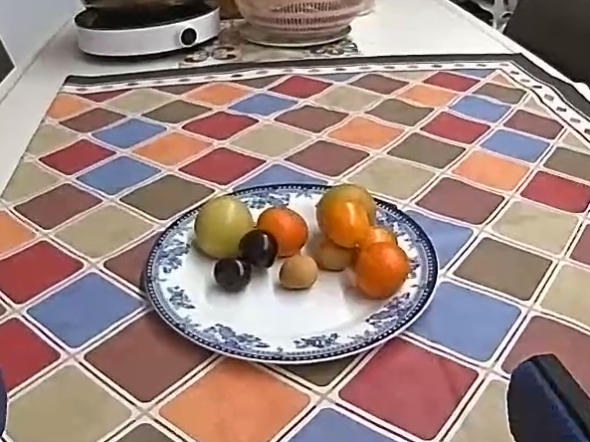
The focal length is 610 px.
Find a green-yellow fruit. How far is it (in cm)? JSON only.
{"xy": [225, 224], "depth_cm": 46.8}
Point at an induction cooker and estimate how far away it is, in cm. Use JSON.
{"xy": [150, 8], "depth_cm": 94.3}
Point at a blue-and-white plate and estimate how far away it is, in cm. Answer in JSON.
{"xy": [295, 336], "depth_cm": 39.4}
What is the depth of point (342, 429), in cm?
33.3
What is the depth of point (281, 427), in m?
0.338
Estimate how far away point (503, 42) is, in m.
1.005
